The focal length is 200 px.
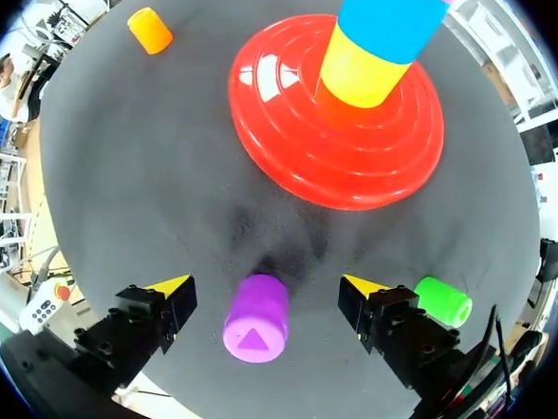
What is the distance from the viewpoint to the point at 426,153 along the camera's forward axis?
10.8 cm

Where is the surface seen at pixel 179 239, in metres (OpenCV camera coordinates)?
(-0.072, 0.022, 0.132)

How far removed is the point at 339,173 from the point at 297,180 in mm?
24

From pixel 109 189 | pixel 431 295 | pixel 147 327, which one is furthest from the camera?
pixel 109 189

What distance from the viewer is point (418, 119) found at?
107 mm

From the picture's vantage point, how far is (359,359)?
13.0 cm

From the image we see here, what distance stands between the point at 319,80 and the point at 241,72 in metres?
0.05

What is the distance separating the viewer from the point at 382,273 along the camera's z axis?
130 mm

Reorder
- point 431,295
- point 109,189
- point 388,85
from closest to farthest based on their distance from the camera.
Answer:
point 388,85, point 431,295, point 109,189

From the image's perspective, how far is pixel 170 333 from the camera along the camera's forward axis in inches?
2.62

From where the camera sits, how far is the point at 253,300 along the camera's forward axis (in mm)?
95

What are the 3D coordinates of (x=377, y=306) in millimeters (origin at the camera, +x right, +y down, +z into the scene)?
(38, 37, 64)

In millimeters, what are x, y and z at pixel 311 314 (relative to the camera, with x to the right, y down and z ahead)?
(24, 76, 131)

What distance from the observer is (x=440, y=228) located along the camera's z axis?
130 millimetres

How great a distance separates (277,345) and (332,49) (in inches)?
5.90

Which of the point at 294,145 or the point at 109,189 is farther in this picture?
the point at 109,189

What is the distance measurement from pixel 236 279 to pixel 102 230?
0.452 feet

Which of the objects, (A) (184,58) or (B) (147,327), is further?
(A) (184,58)

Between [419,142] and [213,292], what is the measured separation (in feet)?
0.59

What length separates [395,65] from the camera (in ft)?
0.21

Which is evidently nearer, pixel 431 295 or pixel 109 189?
pixel 431 295

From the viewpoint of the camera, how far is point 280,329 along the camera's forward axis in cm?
8.0

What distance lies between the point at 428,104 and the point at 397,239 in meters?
0.11
